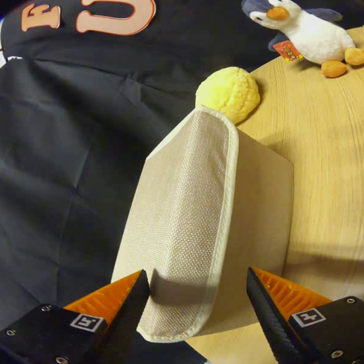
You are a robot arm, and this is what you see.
depth of the wooden table near <347, 135>
[cm] Reply in plain English. The wooden table near <347, 135> appears at a camera distance of 17.7 cm.
What depth does the camera see the spot at pixel <103, 63> at? [cm] Reply in plain English. Relative to the camera, the spot at pixel <103, 63> sits at a depth of 73.3 cm.
Compare the depth of the black cloth wall near <33, 178> and the yellow bumpy ball near <228, 92>; which is closer to the camera? Reply in plain English. When the black cloth wall near <33, 178> and the yellow bumpy ball near <228, 92> are compared by distance to the camera, the closer is the yellow bumpy ball.
Please report the distance between the lens and the beige fabric storage box near <263, 220>. [cm] Reply in plain English. Looking through the camera, the beige fabric storage box near <263, 220> is about 19.8 cm away.
Using depth, how far is the black cloth wall near <33, 178> from the wooden table near <347, 135>? [cm] Reply in plain English. The distance of the black cloth wall near <33, 178> from the wooden table near <347, 135> is about 96.9 cm.
The spot at pixel <70, 165> — depth? [cm] Reply in plain English. The distance between the lens and the spot at pixel <70, 165> is 74.3 cm.
